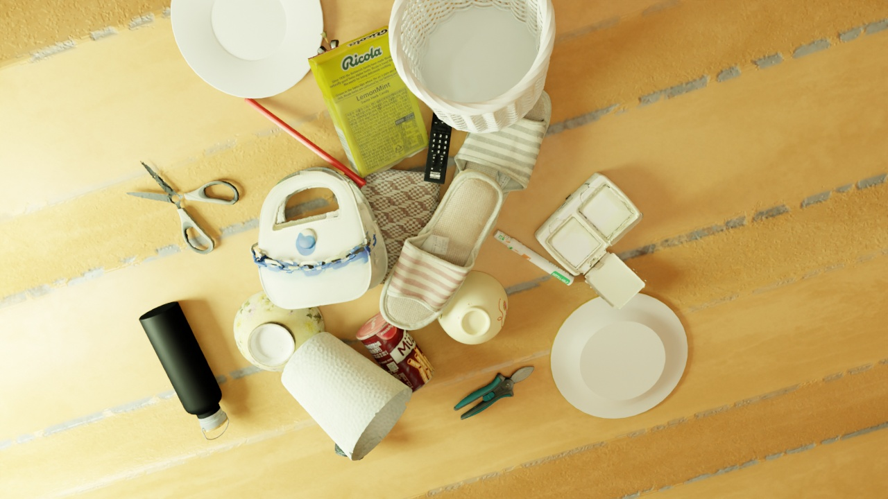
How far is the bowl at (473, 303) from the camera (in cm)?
98.6
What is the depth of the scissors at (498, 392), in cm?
105.7
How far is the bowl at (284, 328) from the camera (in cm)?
99.2
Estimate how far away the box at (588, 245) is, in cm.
95.1
